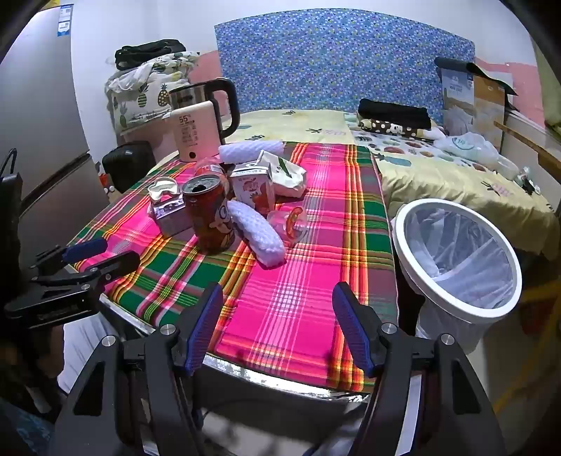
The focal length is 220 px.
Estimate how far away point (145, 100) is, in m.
0.862
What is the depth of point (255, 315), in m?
0.192
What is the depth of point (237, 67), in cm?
125.7
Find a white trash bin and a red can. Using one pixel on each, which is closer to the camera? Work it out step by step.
White trash bin: at (456, 260), depth ≈ 31.7 cm
Red can: at (203, 192), depth ≈ 22.0 cm
Depths: 22.0 < 31.7
Answer: red can
